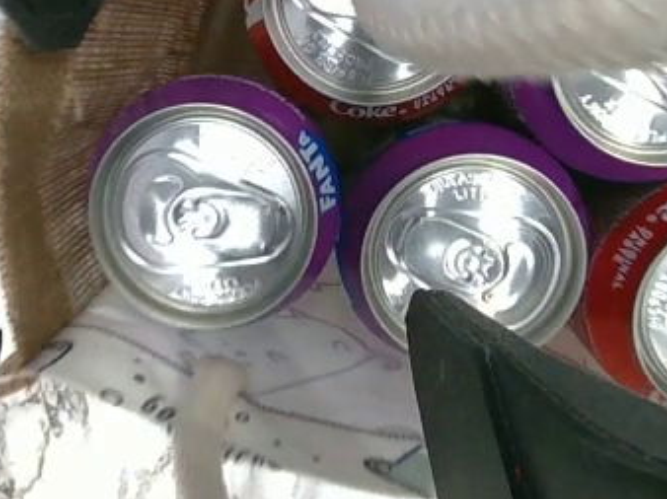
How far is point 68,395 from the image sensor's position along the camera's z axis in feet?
1.079

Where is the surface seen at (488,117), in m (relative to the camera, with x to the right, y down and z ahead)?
(0.040, -0.035, 0.208)

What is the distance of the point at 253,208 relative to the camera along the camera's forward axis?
181 mm

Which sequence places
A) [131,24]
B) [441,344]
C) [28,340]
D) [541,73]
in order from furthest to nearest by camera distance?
1. [131,24]
2. [28,340]
3. [441,344]
4. [541,73]

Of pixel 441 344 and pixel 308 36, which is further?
pixel 308 36

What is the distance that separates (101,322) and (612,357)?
0.423ft

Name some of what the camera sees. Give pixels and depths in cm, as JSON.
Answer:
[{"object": "purple beverage can", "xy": [214, 212], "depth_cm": 18.0}]

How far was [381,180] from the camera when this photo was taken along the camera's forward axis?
19.3 centimetres

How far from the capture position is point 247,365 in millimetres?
204

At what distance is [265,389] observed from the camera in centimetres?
19.9

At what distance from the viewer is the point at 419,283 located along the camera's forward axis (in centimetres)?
19.6

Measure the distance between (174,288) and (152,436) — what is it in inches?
6.73

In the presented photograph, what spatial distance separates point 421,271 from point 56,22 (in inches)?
4.09

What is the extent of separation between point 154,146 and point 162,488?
20.9 centimetres

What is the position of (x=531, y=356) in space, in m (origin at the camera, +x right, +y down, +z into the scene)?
(0.026, 0.014, 0.109)

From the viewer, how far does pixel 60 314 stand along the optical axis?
7.19 inches

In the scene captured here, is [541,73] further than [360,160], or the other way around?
[360,160]

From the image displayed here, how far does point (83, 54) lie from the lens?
178 mm
